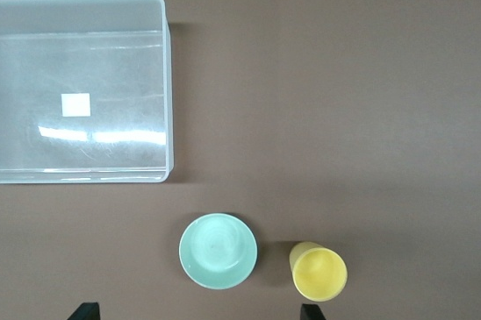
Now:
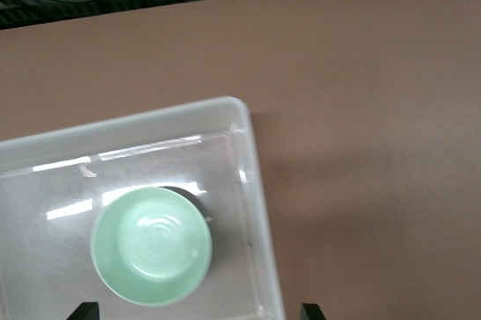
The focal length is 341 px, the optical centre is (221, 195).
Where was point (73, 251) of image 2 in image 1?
[45, 101]
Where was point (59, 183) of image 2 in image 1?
[41, 50]
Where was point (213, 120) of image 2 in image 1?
[150, 15]
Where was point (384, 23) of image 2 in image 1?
out of view
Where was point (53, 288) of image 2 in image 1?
[27, 125]
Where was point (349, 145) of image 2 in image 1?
[250, 56]
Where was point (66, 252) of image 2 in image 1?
[40, 100]
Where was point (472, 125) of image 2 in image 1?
[337, 57]
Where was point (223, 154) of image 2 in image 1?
[160, 48]
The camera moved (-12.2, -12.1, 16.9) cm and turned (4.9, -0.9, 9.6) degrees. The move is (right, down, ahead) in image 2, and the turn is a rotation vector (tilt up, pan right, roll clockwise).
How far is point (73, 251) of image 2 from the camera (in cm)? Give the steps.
Match in image 1: (45, 101)
Lens distortion: small
Corrected for the turn = (45, 101) rotated by (-4.9, 0.9, -9.6) degrees = (44, 161)
Parallax in y = 161 - 251 = -90 px
Pixels from centre = 161 - 195 = -34 px
Depth = (focal length · move down - pixels from centre · move ahead) / parallax = (341 · (-12.1) - (-34) · 16.9) / (-90) = (-4126.1 - (-574.6)) / (-90) = -3551.5 / (-90) = 39.5 cm
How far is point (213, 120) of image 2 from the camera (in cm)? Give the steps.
Match in image 1: (150, 15)
Lens distortion: small
Corrected for the turn = (150, 15) rotated by (-4.9, 0.9, -9.6) degrees = (133, 64)
Parallax in x = 133 - 213 = -80 px
Pixels from centre = 133 - 221 = -88 px
Depth = (focal length · move right - pixels from centre · move ahead) / parallax = (341 · (-12.2) - (-88) · 16.9) / (-80) = (-4160.2 - (-1487.2)) / (-80) = -2673 / (-80) = 33.4 cm
